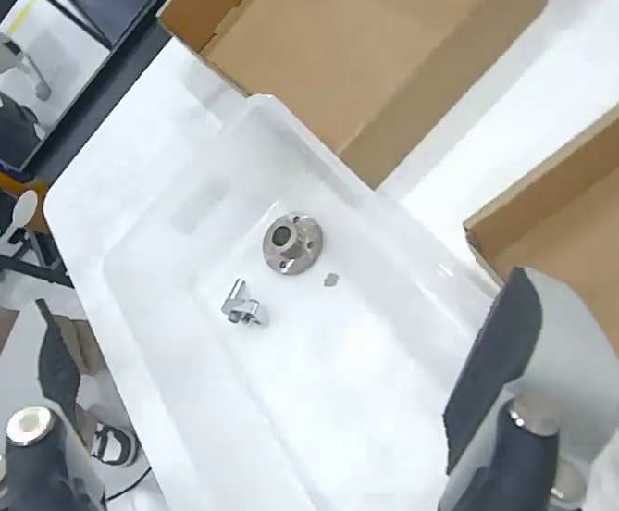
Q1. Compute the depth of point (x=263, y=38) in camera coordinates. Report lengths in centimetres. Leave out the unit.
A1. 49.0

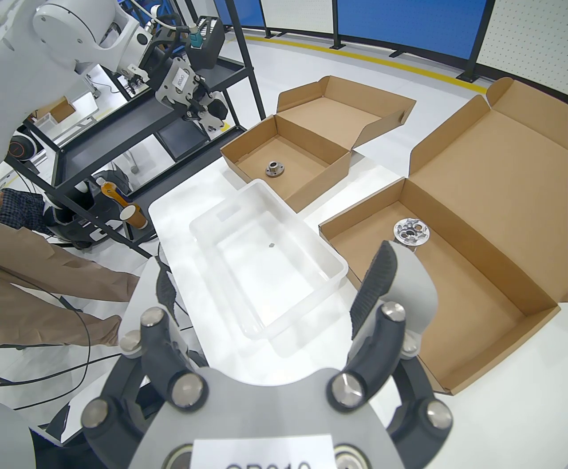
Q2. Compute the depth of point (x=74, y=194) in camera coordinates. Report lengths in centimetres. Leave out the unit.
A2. 110.8

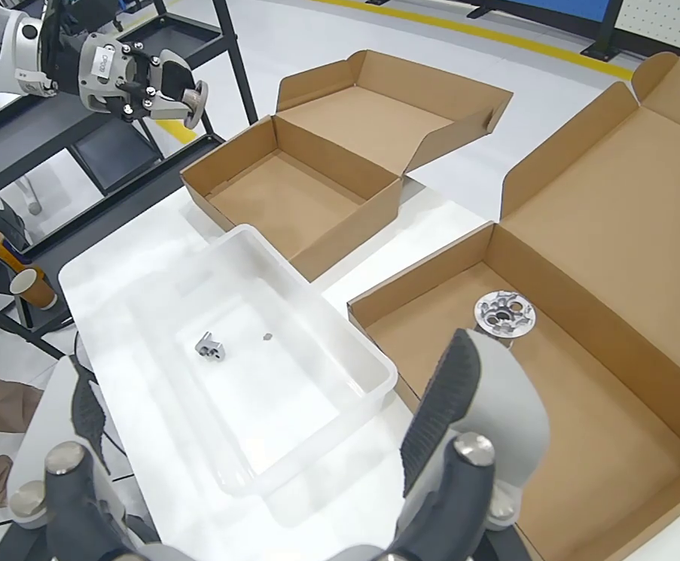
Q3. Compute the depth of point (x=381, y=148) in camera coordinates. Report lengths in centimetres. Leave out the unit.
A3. 60.2

